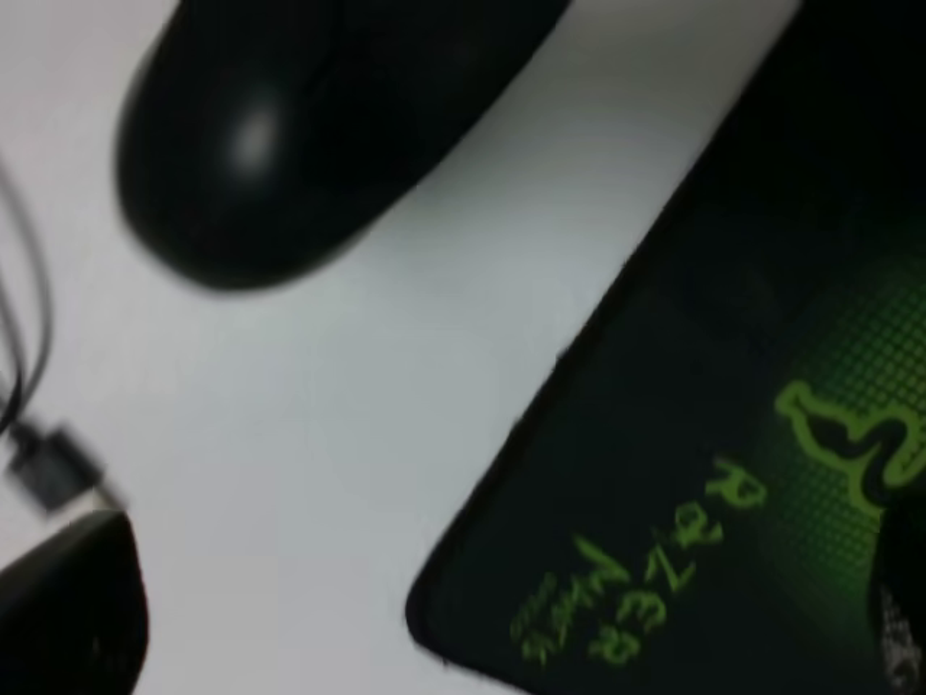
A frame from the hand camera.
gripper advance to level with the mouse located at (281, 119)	2 inches.
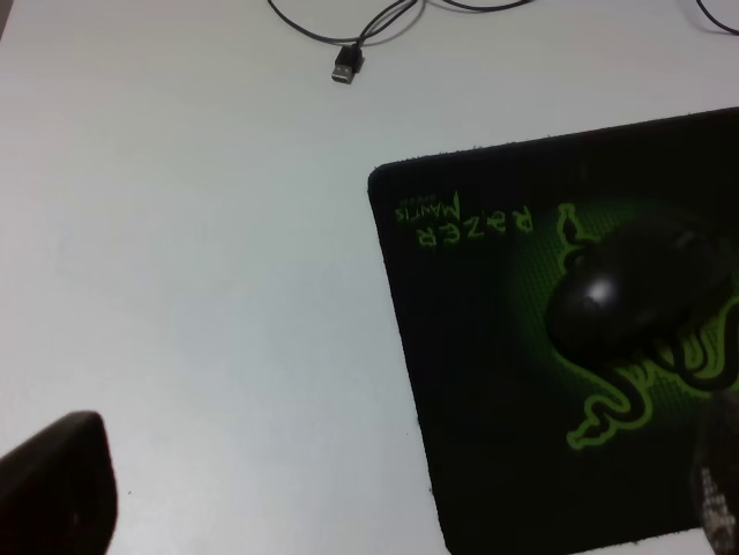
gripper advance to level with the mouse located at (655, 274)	9 inches.
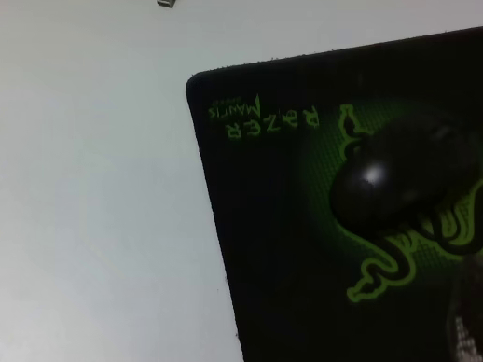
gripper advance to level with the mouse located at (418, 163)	9 inches.
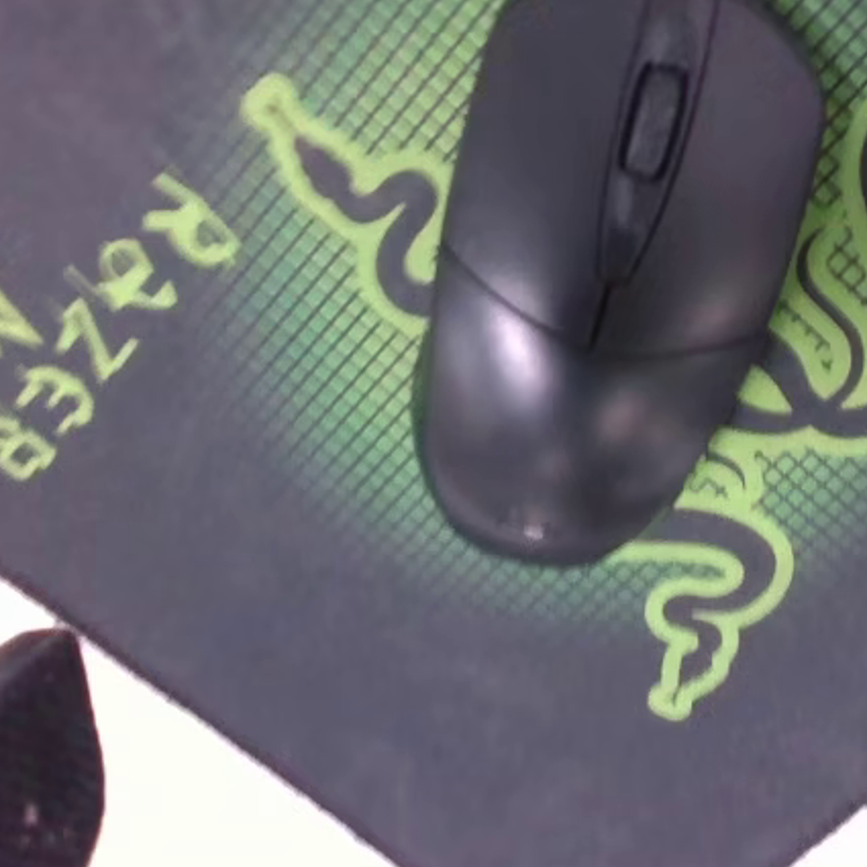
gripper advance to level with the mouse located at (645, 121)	4 inches.
